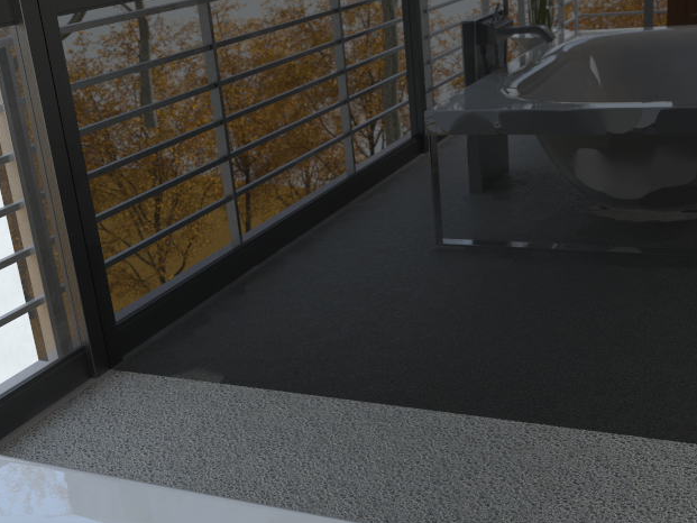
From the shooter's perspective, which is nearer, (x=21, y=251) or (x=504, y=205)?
(x=504, y=205)

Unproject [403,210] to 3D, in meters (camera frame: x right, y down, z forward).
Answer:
(0.13, -0.12, 2.30)

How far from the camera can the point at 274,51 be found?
2.30 m

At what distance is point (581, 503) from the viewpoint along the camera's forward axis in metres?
2.01

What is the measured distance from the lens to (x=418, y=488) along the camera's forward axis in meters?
2.12

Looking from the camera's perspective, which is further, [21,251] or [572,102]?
[21,251]

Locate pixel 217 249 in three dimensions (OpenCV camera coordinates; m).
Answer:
(-0.34, -0.03, 2.56)

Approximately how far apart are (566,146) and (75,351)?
147 cm

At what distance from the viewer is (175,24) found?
2.39 metres

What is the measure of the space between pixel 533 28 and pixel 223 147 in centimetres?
81

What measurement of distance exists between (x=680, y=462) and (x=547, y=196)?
0.63 metres

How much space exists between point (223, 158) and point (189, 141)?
10 centimetres

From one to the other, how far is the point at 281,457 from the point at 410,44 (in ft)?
3.20

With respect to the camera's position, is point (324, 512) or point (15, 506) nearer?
point (15, 506)

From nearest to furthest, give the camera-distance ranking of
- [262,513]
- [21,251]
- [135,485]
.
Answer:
[262,513] < [135,485] < [21,251]

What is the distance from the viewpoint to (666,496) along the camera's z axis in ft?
6.59

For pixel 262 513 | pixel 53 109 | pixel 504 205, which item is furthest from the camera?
pixel 53 109

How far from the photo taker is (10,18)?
248 centimetres

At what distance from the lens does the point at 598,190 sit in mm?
2095

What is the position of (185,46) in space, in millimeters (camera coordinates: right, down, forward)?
(-391, -515, 2398)

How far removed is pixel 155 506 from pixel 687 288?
1310mm

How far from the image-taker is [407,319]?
2.39 meters

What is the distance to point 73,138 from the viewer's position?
8.66ft
